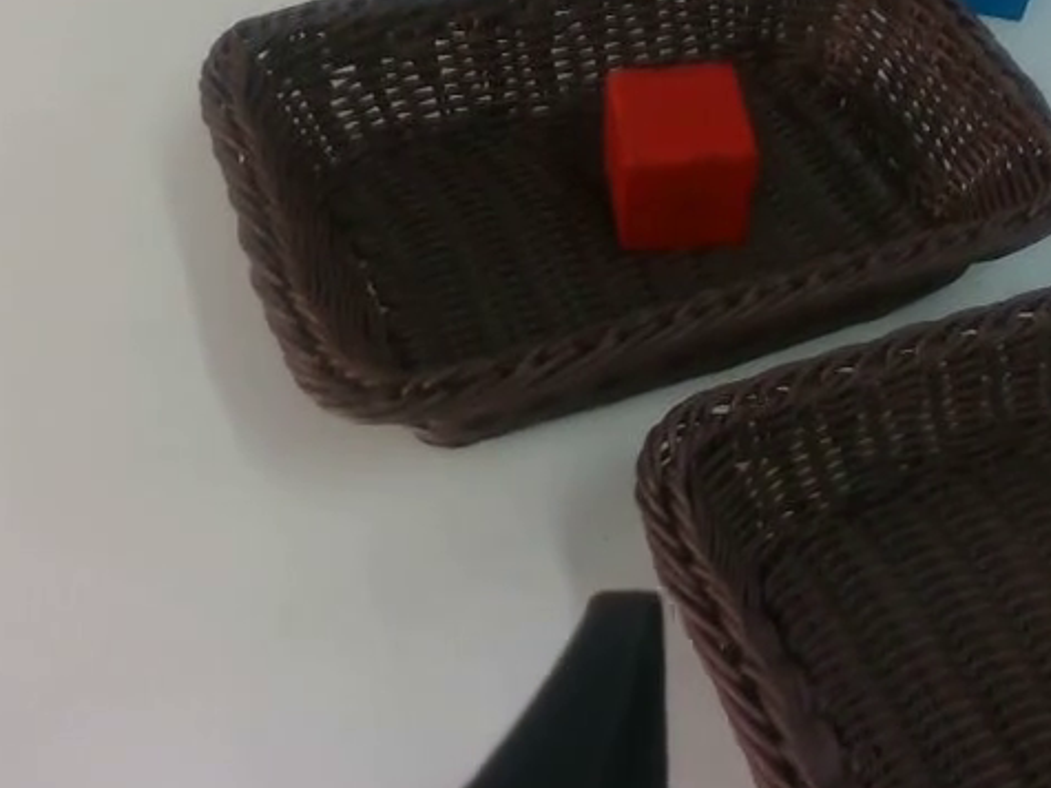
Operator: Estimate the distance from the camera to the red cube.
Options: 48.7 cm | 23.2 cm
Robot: 48.7 cm
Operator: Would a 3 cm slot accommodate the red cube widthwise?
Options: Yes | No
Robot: No
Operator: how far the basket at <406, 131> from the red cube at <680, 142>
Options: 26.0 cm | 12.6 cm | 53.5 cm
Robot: 12.6 cm
